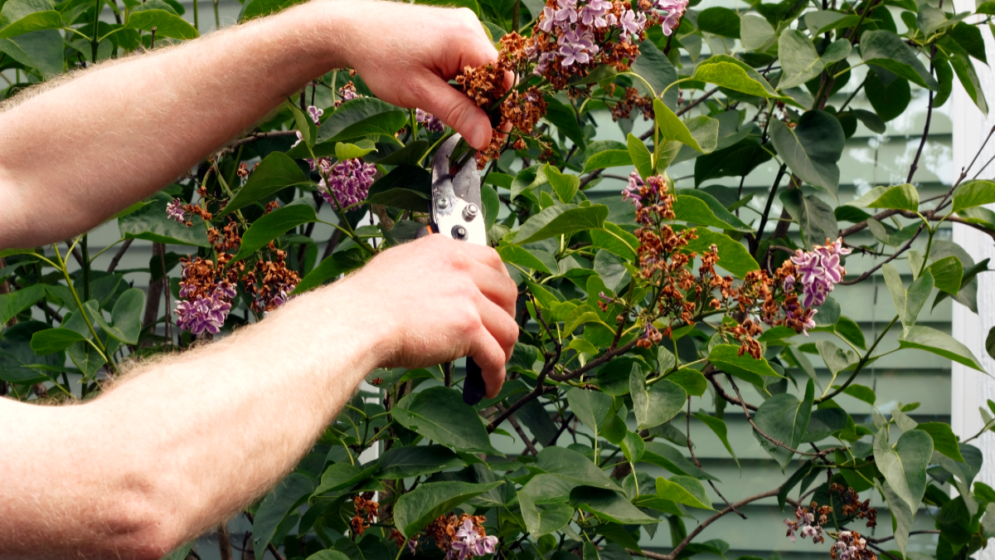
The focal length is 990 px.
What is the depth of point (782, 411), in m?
0.870
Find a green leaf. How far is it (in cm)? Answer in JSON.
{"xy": [434, 504], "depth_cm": 72.0}
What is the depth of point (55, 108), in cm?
83.5
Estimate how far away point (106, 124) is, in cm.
83.4
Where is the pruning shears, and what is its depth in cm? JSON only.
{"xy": [458, 226], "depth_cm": 70.8}
